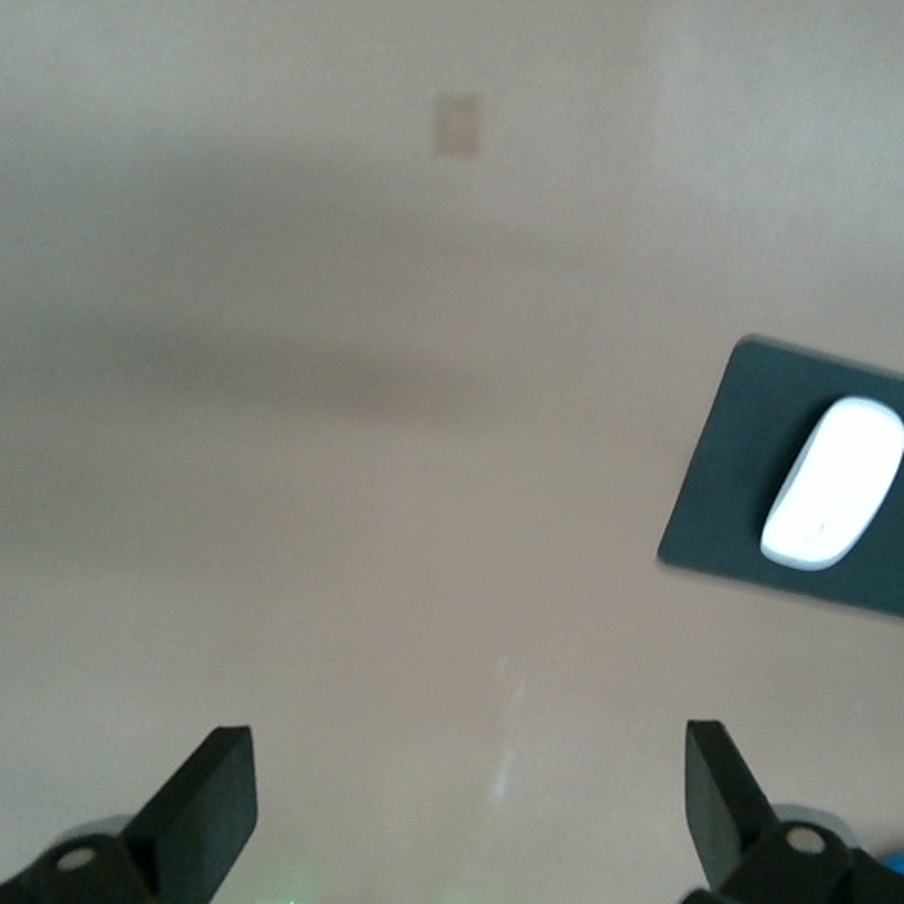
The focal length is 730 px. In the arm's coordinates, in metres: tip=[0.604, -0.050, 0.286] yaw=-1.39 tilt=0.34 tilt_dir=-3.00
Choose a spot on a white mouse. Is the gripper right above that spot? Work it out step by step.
White mouse: at (842, 475)
Spot straight below the gripper: (505, 359)
Error right in the picture ≈ 0.200 m
Error up in the picture ≈ -0.069 m
Picture right, in the arm's axes = (cos(yaw), sin(yaw)) = (cos(-1.39), sin(-1.39)) = (0.180, -0.984)
Picture up, in the arm's axes = (-sin(yaw), cos(yaw)) = (0.984, 0.180)
Move = error right × picture right + error up × picture up = 0.200 × (0.180, -0.984) + (-0.069) × (0.984, 0.180) = (-0.032, -0.209) m
Target = tip + move = (0.604, -0.050) + (-0.032, -0.209) = (0.572, -0.259) m
Distance to move = √((-0.032)² + (-0.209)²) = 0.211 m
Lined up (within 0.02 m)? 0.211 ≥ 0.02, so no
